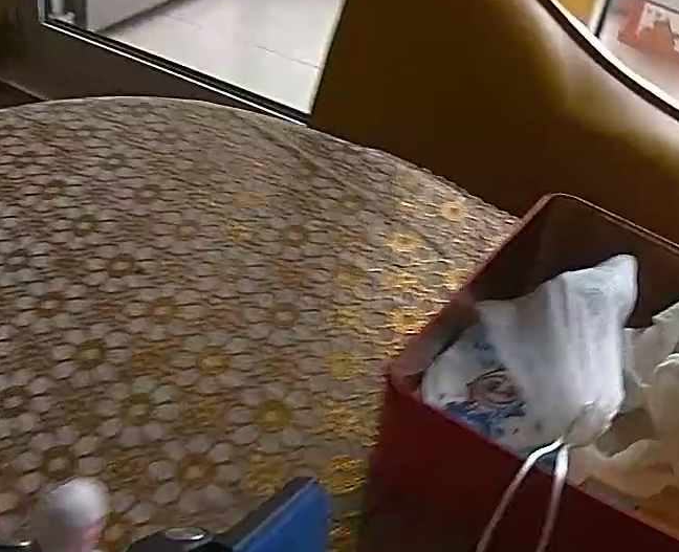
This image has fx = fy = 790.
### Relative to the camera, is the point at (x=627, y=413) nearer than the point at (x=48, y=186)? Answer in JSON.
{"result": true}

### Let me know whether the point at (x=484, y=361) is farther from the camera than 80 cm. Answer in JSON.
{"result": false}

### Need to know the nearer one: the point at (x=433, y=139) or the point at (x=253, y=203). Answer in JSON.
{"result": "point at (x=253, y=203)"}

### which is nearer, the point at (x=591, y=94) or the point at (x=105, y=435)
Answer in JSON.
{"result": "point at (x=105, y=435)"}

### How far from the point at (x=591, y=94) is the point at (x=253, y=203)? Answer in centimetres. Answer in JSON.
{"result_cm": 37.0}

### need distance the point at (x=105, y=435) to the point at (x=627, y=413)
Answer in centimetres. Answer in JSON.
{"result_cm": 24.1}

